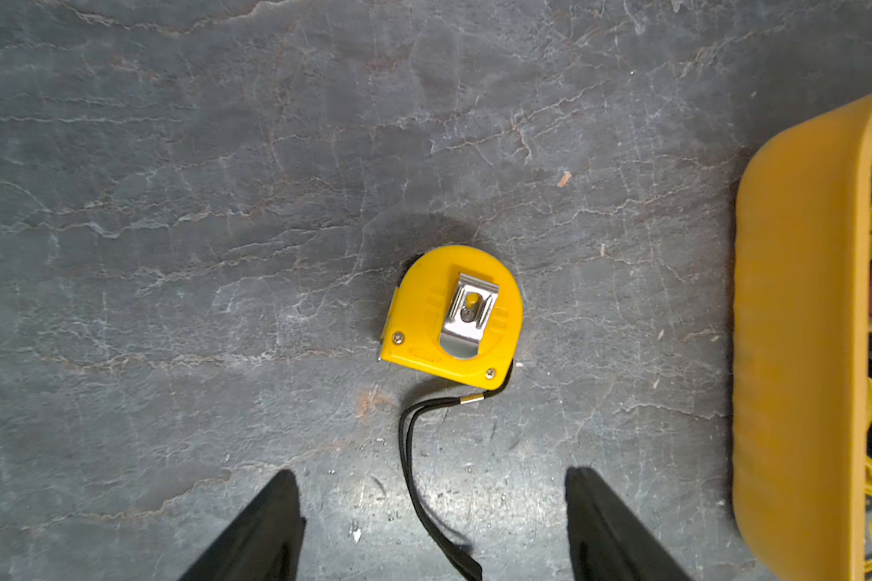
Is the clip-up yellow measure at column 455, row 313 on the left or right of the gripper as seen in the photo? Right for the clip-up yellow measure at column 455, row 313.
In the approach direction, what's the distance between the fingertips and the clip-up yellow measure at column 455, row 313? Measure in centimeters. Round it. The clip-up yellow measure at column 455, row 313: 8 cm.
